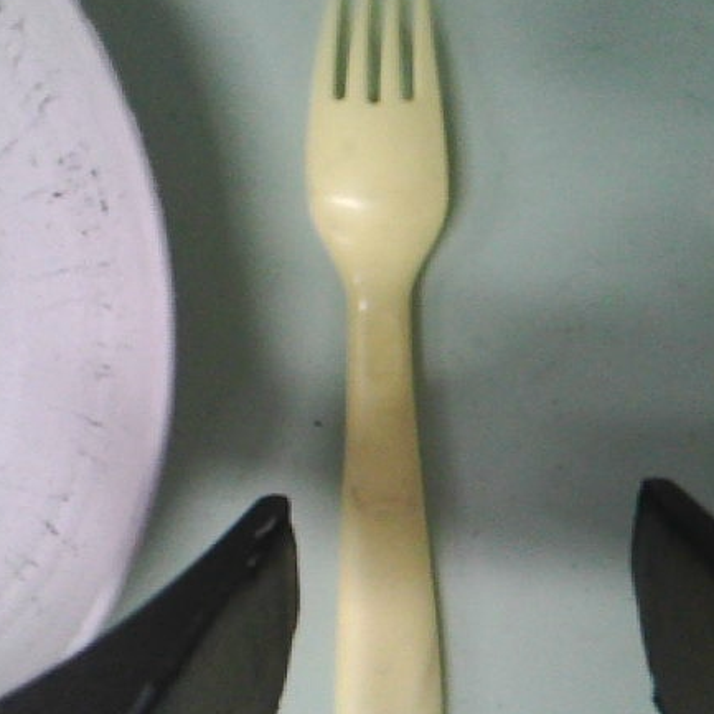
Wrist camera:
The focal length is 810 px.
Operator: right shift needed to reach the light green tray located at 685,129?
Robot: yes
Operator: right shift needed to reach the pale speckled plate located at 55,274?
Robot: no
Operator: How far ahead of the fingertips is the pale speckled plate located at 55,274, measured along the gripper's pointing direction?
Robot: 4.4 centimeters
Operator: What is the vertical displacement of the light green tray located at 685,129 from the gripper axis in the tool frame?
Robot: up: 5.1 centimeters
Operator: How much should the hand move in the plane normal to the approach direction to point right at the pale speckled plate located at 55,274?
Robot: left: 7.7 centimeters, then up: 2.8 centimeters
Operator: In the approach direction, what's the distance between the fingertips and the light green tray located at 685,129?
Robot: 6.6 centimeters
